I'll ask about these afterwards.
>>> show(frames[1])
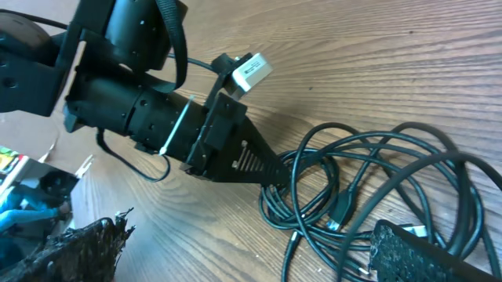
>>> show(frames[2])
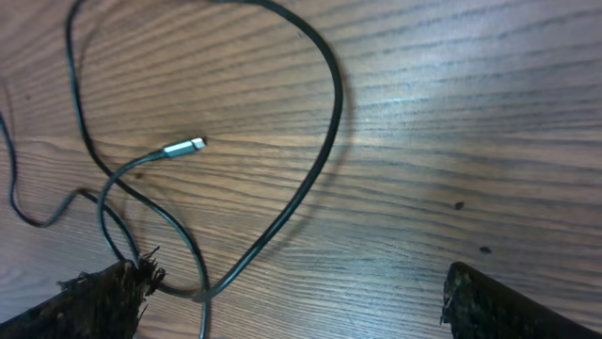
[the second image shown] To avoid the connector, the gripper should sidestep right.
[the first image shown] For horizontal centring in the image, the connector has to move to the left.
